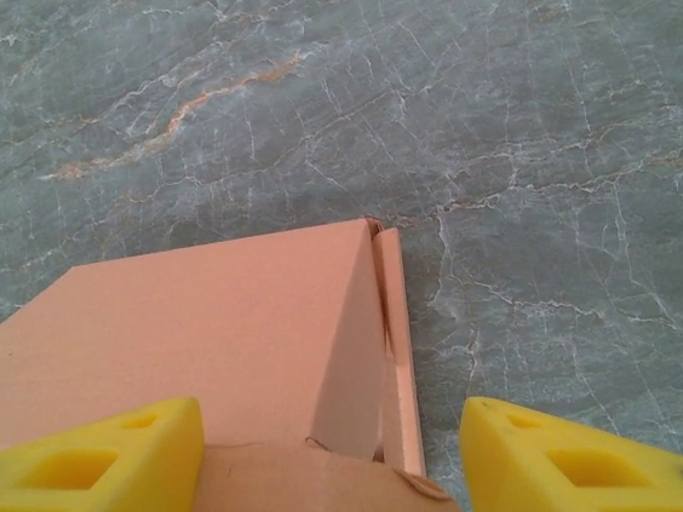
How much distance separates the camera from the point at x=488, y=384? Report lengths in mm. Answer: Depth: 195 millimetres.
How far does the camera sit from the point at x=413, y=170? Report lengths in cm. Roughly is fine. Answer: 22 centimetres.
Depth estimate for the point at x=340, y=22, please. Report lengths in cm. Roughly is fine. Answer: 24 centimetres or so.
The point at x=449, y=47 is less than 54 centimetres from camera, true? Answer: Yes
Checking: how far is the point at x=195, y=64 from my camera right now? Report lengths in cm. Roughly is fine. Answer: About 27 centimetres.
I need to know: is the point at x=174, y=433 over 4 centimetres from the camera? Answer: Yes
